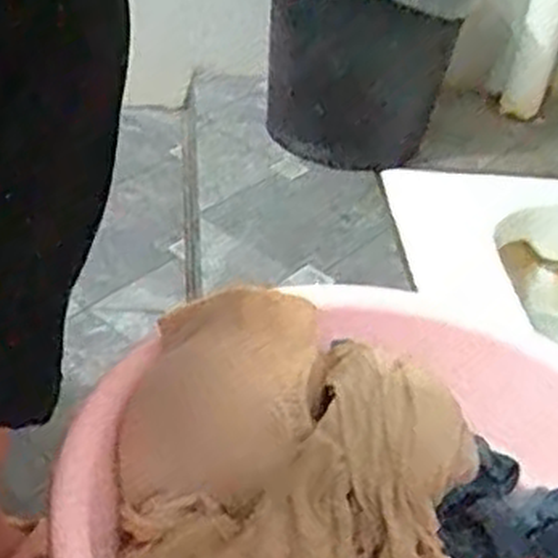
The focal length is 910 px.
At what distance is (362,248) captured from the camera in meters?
0.943

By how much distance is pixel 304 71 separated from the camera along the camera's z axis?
3.331 ft

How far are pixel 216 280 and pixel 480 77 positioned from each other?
0.560 metres

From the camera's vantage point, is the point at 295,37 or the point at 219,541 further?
the point at 295,37

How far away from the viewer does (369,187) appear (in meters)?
0.977

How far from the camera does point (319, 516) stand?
0.453 m

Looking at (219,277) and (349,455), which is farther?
(219,277)

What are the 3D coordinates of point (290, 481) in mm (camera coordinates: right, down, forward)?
(6, 103, 459)

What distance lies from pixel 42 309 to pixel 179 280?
1.512 feet

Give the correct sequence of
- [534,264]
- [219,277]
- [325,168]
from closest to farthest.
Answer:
[219,277]
[325,168]
[534,264]

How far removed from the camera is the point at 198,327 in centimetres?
51.8

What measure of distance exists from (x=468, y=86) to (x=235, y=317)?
0.849m

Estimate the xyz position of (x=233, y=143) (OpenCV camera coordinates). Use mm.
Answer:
(-51, -153, 1029)

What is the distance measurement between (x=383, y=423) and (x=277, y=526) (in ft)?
0.246

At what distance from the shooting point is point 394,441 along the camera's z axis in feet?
1.509

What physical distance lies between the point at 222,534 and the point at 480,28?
93.4cm

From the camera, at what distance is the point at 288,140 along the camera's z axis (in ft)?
3.296

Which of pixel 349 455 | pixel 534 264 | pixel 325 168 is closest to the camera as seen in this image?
pixel 349 455

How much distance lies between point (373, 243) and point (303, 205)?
0.273 ft

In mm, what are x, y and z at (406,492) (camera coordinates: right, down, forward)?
(62, 105, 448)

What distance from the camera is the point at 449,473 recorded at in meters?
0.455

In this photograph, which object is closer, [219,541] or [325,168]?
[219,541]

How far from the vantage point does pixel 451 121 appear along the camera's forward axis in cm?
128.8
